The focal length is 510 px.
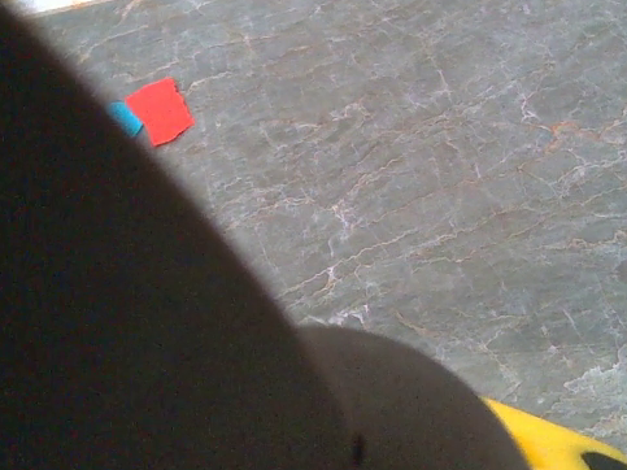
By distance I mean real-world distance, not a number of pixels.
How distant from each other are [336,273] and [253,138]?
0.131 m

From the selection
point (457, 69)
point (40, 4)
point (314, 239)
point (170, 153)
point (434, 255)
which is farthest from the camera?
point (40, 4)

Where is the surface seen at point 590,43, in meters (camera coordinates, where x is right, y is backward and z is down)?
(0.197, -0.345, -0.137)

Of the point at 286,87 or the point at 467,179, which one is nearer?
the point at 467,179

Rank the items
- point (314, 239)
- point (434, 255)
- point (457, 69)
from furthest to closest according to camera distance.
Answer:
point (457, 69) > point (314, 239) > point (434, 255)

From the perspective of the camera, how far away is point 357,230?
31.9 cm

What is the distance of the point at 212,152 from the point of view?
0.380 meters

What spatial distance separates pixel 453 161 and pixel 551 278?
0.096 meters

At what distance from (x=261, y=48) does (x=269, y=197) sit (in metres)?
0.155

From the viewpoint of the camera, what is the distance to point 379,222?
1.043ft

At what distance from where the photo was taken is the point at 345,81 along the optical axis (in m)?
0.383

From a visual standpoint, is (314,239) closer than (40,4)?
Yes

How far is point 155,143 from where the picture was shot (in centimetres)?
39.7

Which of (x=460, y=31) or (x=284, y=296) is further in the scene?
(x=460, y=31)

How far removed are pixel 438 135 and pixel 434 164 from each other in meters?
0.024

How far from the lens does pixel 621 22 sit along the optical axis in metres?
0.347

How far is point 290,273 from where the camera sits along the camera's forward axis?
0.316 meters

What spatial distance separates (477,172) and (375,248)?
8.2cm

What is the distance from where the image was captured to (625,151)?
0.982 ft

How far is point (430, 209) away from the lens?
1.027 ft

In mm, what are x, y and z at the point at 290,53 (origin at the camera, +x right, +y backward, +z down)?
(-19, -413, -150)

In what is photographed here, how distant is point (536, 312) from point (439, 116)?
0.150m

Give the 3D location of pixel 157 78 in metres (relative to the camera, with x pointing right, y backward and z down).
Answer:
(-0.135, -0.438, -0.136)
